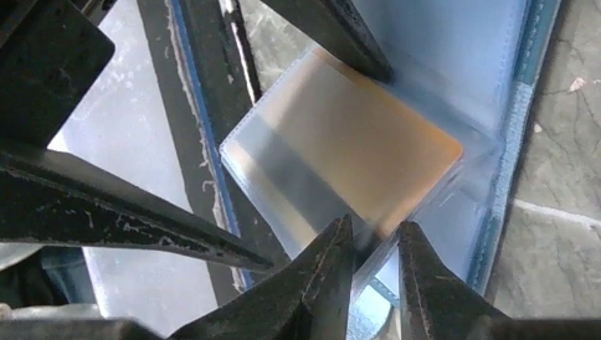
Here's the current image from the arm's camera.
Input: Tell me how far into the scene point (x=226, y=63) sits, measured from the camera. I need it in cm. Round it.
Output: 30
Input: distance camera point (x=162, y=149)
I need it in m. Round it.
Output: 0.40
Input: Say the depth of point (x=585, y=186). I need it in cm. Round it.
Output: 13
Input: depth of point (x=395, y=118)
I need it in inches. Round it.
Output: 7
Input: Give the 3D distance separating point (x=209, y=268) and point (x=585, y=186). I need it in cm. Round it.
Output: 28
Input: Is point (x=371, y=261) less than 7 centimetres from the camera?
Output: No.
